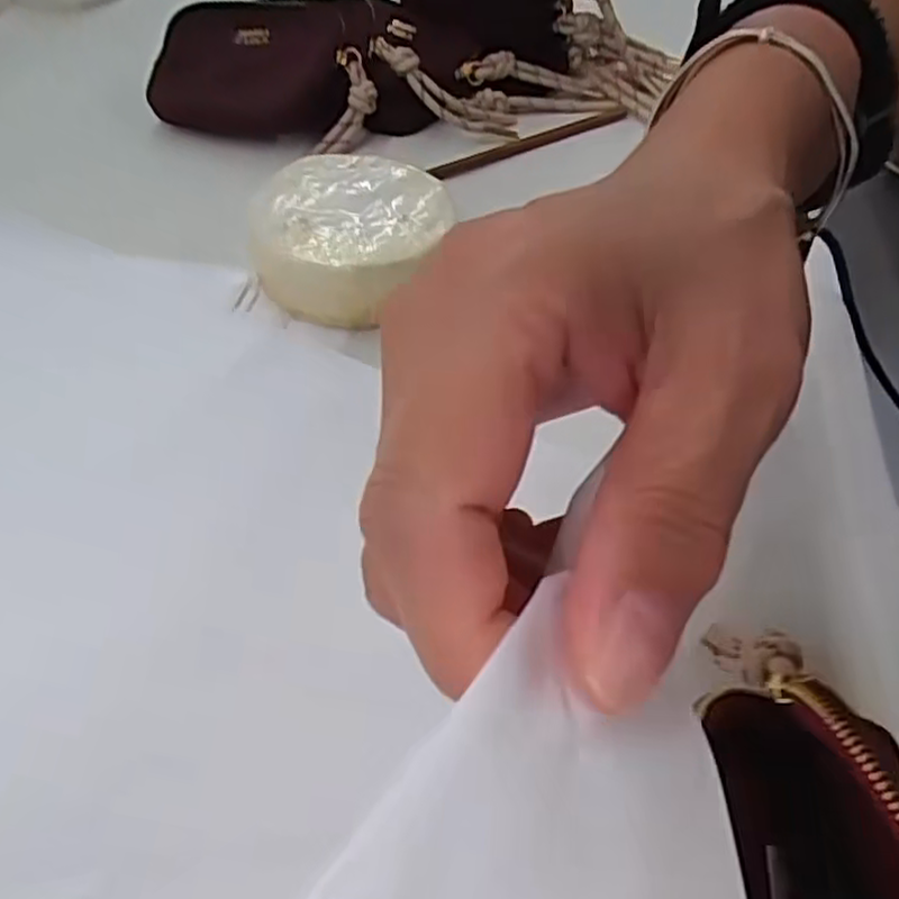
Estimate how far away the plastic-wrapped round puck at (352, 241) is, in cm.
37.1
